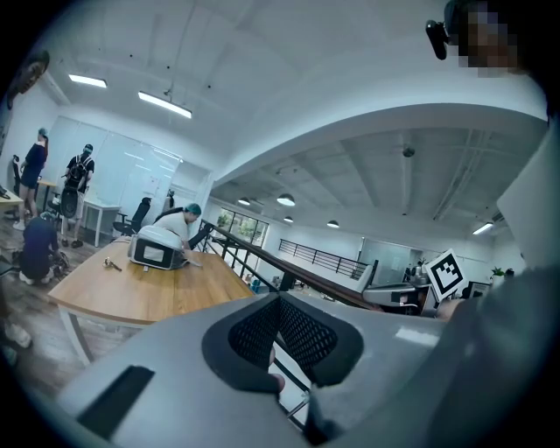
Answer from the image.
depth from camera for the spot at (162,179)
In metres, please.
2.60

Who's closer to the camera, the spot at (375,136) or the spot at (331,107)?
spot at (331,107)

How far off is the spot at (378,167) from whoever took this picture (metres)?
2.82

